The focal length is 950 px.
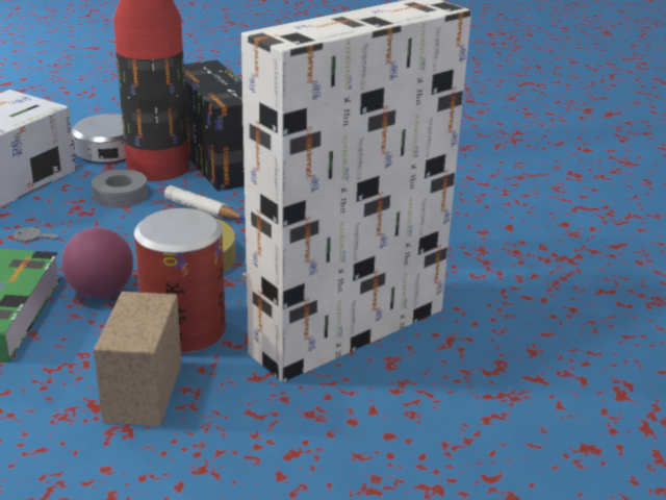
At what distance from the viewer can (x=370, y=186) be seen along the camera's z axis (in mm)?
770

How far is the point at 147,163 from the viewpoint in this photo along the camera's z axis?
1.119m

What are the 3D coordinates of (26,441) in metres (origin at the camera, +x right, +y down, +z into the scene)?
(-0.236, 0.147, 0.730)

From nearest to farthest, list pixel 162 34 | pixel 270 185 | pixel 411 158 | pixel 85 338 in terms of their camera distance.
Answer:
1. pixel 270 185
2. pixel 411 158
3. pixel 85 338
4. pixel 162 34

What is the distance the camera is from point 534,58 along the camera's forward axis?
5.138ft

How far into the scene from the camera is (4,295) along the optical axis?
85.2cm

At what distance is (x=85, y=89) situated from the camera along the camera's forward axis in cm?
139.1

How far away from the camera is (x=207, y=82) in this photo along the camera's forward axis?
1129 millimetres

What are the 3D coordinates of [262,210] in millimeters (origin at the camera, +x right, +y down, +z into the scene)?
(-55, -31, 742)

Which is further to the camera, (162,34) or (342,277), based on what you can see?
(162,34)

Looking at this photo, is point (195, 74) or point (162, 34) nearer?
point (162, 34)

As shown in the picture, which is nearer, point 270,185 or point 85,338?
point 270,185

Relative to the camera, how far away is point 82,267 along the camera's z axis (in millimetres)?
867

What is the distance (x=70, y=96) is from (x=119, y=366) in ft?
2.445

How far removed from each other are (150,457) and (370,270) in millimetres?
240

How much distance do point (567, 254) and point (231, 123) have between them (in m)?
0.400

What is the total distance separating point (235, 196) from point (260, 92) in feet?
1.362

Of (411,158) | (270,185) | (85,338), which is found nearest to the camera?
(270,185)

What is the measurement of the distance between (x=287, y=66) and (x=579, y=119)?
77.5 centimetres

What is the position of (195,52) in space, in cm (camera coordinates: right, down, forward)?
(-22.5, -32.2, 154.8)

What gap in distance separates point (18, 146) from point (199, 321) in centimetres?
38.3

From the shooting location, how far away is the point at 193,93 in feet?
3.664

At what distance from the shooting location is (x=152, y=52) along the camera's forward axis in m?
1.053
